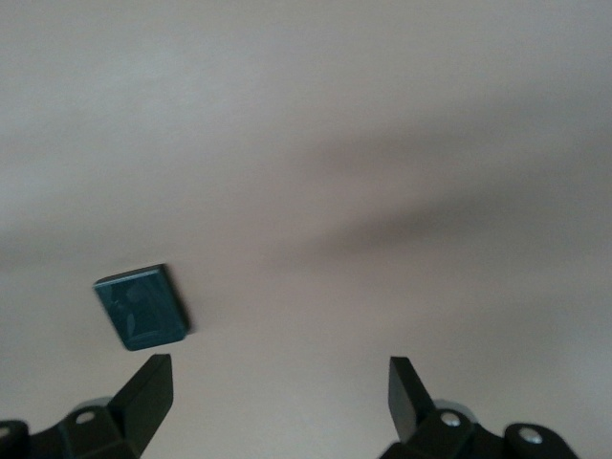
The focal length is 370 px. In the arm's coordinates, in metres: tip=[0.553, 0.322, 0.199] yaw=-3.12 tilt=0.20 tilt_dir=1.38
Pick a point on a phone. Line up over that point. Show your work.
Phone: at (142, 309)
Going straight down, the gripper lands at: (303, 227)
Gap right in the picture ~ -0.168 m
Gap up in the picture ~ -0.084 m
Picture right, in the arm's axes = (cos(yaw), sin(yaw)) = (cos(-3.12), sin(-3.12)) = (-1.000, -0.022)
Picture up, in the arm's axes = (-sin(yaw), cos(yaw)) = (0.022, -1.000)
Move = gap right * picture right + gap up * picture up = -0.168 * (-1.000, -0.022) + (-0.084) * (0.022, -1.000) = (0.166, 0.088) m
Goal = tip + move = (0.553, 0.322) + (0.166, 0.088) = (0.719, 0.410) m
Distance to move = sqrt(0.166**2 + 0.088**2) = 0.188 m
Lined up before moving (within 0.02 m)? 0.188 >= 0.02, so no
